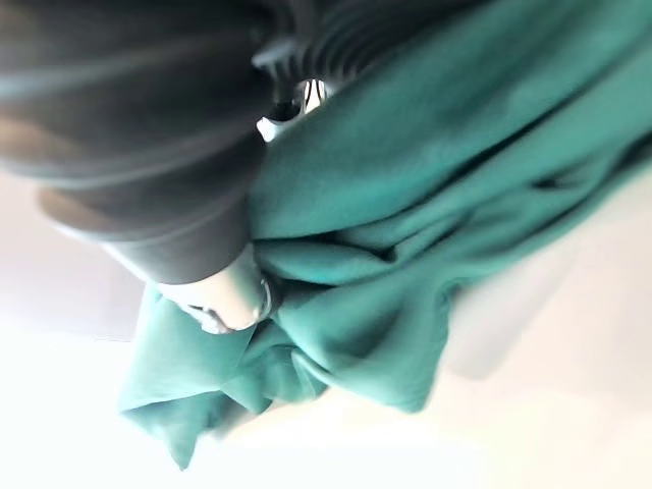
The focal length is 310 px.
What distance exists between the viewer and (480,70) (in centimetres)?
9.4

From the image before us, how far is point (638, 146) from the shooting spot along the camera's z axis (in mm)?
107

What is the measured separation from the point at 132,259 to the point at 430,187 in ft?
0.26

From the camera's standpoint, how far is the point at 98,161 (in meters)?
0.05

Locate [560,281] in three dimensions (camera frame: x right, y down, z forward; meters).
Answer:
(0.103, 0.011, 0.130)

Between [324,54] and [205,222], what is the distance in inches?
1.76

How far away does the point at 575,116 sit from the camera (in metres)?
0.07

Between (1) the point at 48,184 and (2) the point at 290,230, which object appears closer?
(1) the point at 48,184

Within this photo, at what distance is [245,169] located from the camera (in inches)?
2.56

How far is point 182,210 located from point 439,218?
6.7cm

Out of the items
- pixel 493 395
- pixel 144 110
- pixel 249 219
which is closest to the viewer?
pixel 144 110

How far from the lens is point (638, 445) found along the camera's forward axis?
10.9 centimetres

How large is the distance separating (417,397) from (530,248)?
0.08 m

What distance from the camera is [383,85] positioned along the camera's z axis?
0.09m

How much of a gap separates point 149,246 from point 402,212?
0.07 m

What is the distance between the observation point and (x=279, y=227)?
101mm

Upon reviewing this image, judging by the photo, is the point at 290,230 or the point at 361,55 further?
the point at 290,230

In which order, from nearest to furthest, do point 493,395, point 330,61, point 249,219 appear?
point 330,61, point 249,219, point 493,395

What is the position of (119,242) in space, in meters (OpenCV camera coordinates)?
(-0.042, -0.003, 0.065)

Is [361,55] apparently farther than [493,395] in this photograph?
No

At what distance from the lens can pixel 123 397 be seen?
0.18 meters

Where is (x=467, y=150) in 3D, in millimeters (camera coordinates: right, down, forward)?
(40, -29, 83)

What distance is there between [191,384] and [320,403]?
7.6 cm
